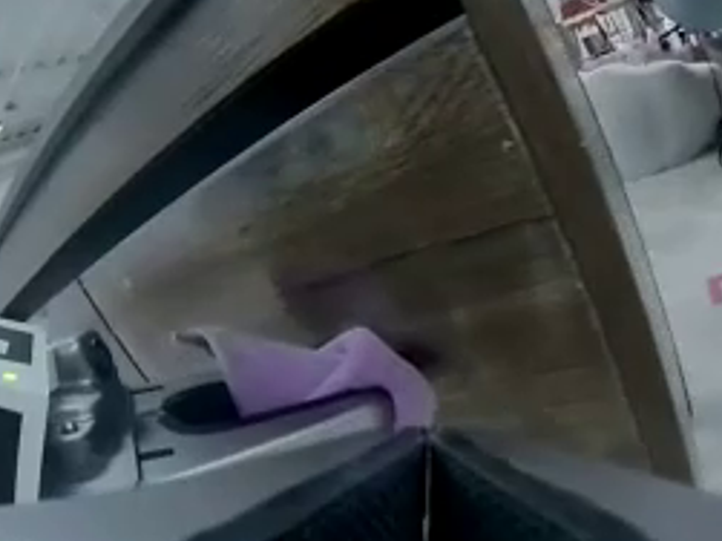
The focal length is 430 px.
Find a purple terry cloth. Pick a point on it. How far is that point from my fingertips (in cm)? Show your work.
Where the fingertips would meet: pixel (398, 416), depth ≈ 10.7 cm
Purple terry cloth: pixel (266, 378), depth ≈ 17.7 cm
Forward = object depth - fingertip depth = 17.7 - 10.7 = 7.0 cm
Right of the fingertips ≈ -6.3 cm
Down from the fingertips ≈ 2.0 cm
Total distance = sqrt(forward^2 + right^2 + down^2) = sqrt(7.0^2 + (-6.3)^2 + 2.0^2) = 9.6 cm
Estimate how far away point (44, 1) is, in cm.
254.2
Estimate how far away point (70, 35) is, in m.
3.257
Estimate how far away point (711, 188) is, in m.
1.333
